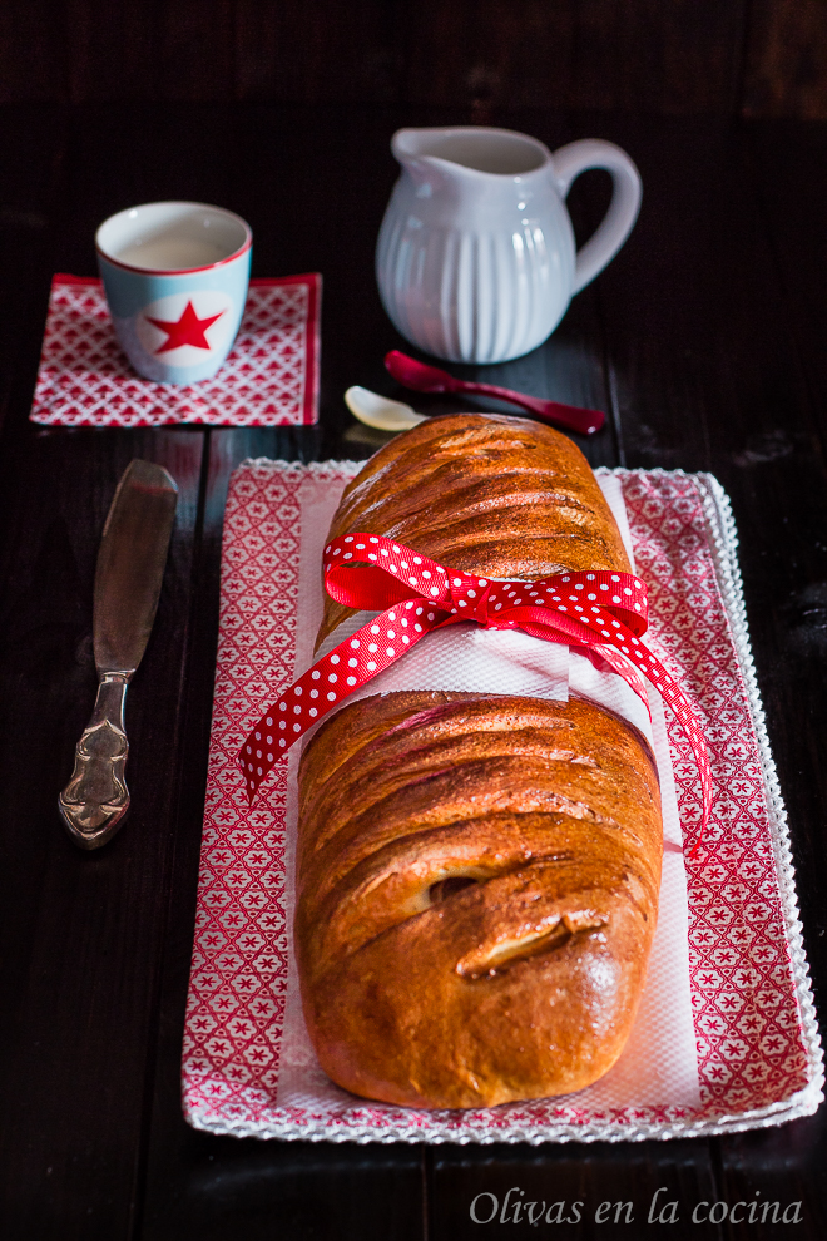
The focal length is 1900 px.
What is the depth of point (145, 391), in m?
0.869
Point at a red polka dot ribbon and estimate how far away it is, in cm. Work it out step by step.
Location: (452, 602)
Opposite edges: (280, 696), (644, 624)
Size in pixels = sqrt((644 - 280)^2 + (696 - 624)^2) = 371 px
True size ≈ 13.1 cm
Depth = focal length * true size / size in pixels = 1900 * 13.1 / 371 = 67.1 cm
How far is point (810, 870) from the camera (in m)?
0.695
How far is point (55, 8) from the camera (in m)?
1.087
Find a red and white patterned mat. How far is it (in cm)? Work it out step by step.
Location: (214, 401)
Opposite edges: (39, 371), (317, 359)
Size in pixels = sqrt((317 - 39)^2 + (371 - 359)^2) = 278 px
True size ≈ 12.9 cm
Depth = focal length * true size / size in pixels = 1900 * 12.9 / 278 = 88.2 cm
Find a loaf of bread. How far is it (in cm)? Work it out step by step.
Location: (476, 816)
Opposite edges: (466, 1107), (491, 415)
Size in pixels = sqrt((491 - 466)^2 + (1107 - 415)^2) = 692 px
True size ≈ 22.7 cm
Depth = focal length * true size / size in pixels = 1900 * 22.7 / 692 = 62.3 cm
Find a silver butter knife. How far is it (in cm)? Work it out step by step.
Location: (119, 644)
Opposite edges: (85, 848), (149, 464)
Size in pixels = sqrt((149 - 85)^2 + (848 - 464)^2) = 389 px
True size ≈ 15.4 cm
Depth = focal length * true size / size in pixels = 1900 * 15.4 / 389 = 75.2 cm
